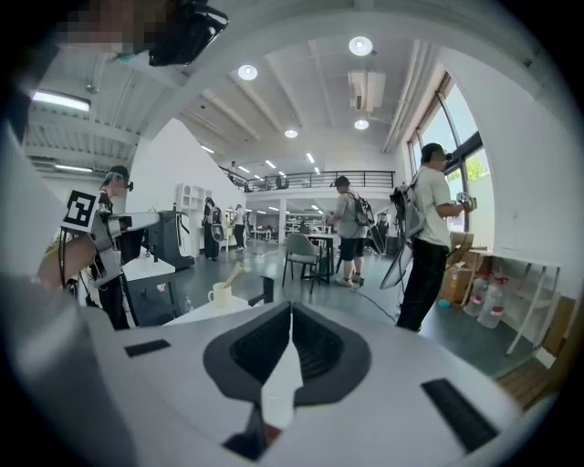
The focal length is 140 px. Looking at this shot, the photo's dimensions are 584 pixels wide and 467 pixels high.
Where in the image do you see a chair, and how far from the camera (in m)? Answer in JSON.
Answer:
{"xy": [300, 252], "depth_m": 1.712}

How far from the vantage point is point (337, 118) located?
488.3 cm

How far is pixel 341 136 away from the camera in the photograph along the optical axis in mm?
5668

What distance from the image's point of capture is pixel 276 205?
24.259 feet

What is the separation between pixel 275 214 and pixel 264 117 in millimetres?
5036

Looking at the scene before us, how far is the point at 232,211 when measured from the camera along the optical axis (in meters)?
4.57

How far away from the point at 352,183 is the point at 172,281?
6.71 metres

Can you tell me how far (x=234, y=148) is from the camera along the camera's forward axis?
23.706ft

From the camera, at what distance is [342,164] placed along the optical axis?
5957 mm

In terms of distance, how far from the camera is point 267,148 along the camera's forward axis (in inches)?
272.84

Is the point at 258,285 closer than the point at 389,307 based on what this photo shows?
No

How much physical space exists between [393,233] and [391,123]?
4.33 metres

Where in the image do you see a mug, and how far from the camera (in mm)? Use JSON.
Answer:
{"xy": [219, 295], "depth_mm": 535}

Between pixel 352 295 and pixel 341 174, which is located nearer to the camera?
pixel 352 295

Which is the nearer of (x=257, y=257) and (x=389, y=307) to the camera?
(x=389, y=307)

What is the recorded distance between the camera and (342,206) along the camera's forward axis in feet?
5.89

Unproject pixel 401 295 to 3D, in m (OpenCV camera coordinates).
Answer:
(1.512, 0.884, 1.611)

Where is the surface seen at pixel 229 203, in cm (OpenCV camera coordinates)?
(-232.5, -108.3, 442.6)

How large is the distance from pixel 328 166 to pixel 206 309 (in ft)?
23.15
